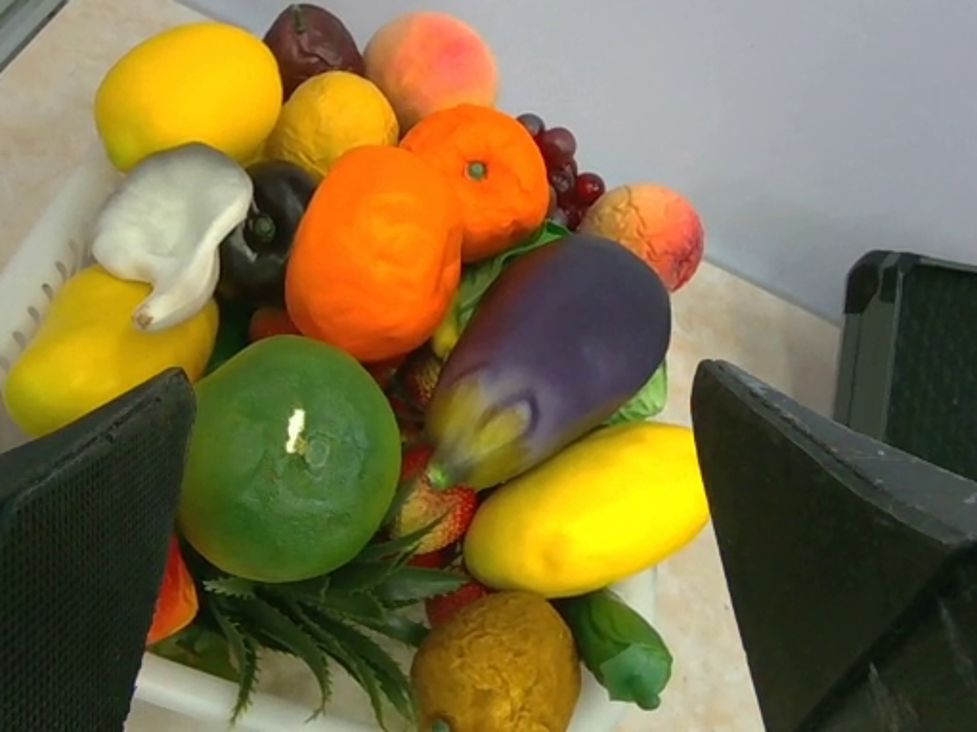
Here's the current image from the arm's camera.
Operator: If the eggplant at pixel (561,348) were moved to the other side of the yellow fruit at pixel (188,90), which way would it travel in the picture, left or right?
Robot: left
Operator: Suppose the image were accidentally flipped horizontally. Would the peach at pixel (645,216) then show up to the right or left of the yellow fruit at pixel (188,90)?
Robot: left
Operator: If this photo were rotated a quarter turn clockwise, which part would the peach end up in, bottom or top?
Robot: bottom
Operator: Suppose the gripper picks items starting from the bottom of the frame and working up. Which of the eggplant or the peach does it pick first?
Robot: the eggplant
